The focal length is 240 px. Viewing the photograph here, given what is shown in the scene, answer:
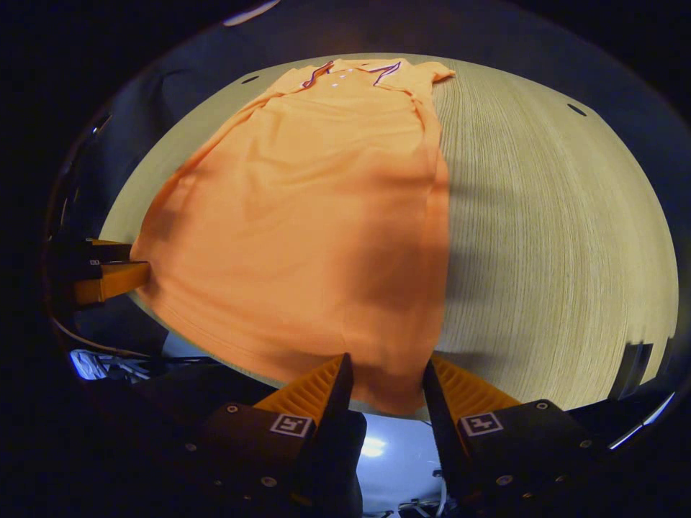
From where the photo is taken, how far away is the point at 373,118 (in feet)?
0.66

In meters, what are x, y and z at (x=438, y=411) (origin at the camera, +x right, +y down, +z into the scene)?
(0.040, 0.081, 0.078)

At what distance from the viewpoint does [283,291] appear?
14.8 centimetres

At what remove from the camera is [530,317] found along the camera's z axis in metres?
0.11

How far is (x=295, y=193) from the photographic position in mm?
175

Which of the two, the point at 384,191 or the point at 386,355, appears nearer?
the point at 386,355

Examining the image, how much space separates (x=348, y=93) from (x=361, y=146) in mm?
150

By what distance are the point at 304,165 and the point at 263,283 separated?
0.388 feet

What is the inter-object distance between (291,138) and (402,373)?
0.836ft

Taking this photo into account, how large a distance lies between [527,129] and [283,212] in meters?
0.31

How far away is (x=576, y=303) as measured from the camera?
0.346 ft

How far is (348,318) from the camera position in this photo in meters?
0.14

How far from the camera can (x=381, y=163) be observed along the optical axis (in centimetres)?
17.0

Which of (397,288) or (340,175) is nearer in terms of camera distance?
(397,288)

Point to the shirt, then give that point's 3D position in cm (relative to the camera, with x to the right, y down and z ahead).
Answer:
[308, 216], at (-2.8, -3.5, 16.5)

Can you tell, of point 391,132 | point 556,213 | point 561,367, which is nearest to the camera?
point 561,367

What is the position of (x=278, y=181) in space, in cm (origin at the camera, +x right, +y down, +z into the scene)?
(-6.0, -7.4, 18.3)

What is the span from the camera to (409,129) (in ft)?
0.60
